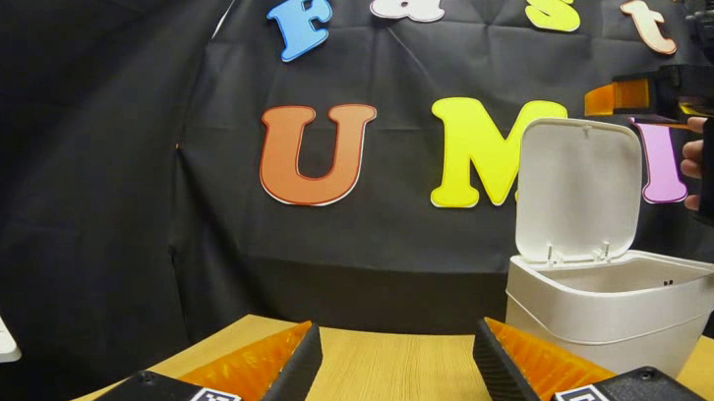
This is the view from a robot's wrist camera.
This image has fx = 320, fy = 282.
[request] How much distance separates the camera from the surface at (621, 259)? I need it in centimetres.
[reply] 28.5
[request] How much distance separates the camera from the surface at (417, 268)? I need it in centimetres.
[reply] 65.8
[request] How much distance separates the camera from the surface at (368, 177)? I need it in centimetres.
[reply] 70.7
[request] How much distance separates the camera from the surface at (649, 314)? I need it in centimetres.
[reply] 13.3
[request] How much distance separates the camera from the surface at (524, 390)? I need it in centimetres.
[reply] 7.3
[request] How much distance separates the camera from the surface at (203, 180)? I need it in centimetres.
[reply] 72.6
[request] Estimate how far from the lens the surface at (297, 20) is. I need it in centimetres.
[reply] 80.1
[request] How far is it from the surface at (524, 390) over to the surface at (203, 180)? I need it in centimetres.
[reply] 80.0
